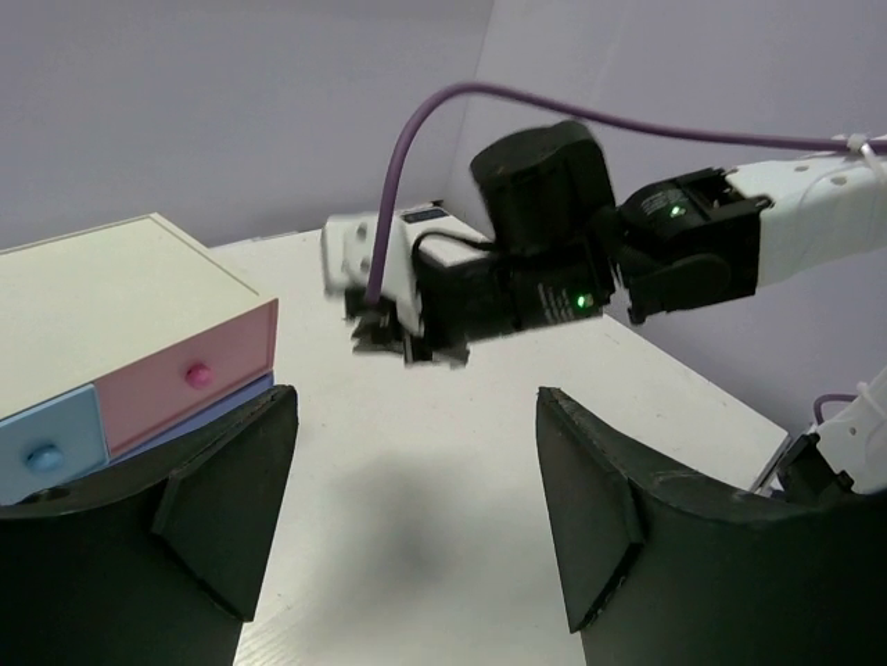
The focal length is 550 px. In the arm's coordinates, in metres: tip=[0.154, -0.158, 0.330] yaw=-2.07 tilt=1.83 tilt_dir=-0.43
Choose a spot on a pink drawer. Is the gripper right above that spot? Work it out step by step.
Pink drawer: at (171, 385)
Going straight down, the gripper lands: below the image
Offset right in the image ≈ -0.145 m
Offset up in the image ≈ 0.188 m
Image right, in the arm's axes = (cos(yaw), sin(yaw)) = (cos(-2.07), sin(-2.07)) = (-0.479, -0.878)
Image up, in the arm's axes = (-sin(yaw), cos(yaw)) = (0.878, -0.479)
Move = offset right · image right + offset up · image up = -0.145 · (-0.479, -0.878) + 0.188 · (0.878, -0.479) = (0.235, 0.037) m
New position = tip + move = (0.154, -0.158) + (0.235, 0.037) = (0.389, -0.121) m
Distance to move = √(0.235² + 0.037²) = 0.238 m
Lined up (within 0.02 m)? 0.238 ≥ 0.02, so no
